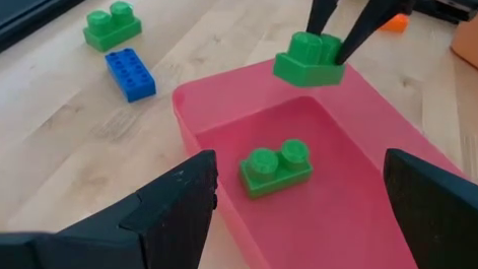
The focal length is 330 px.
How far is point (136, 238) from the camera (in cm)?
5.8
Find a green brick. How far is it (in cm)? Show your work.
Location: (308, 68)
Edge pixels: (275, 59), (334, 59)
Size in the image = 334 - 275 = 59 px
Actual size ≈ 4.9 cm
Distance from the camera = focal length * actual size / size in the image = 330 * 4.9 / 59 = 27.4 cm
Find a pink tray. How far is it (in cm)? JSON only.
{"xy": [317, 231], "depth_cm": 28.6}
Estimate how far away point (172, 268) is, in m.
0.072
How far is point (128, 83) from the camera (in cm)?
34.3
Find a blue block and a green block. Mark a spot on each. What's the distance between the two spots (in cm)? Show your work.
Blue block: at (134, 78), depth ≈ 35.0 cm
Green block: at (114, 26), depth ≈ 39.9 cm
Gap in the image plane ≈ 8.2 cm
Depth gap = 39.9 - 35.0 = 4.9 cm
Distance = sqrt(gap in the image plane^2 + depth gap^2) = sqrt(8.2^2 + 4.9^2) = 9.6 cm
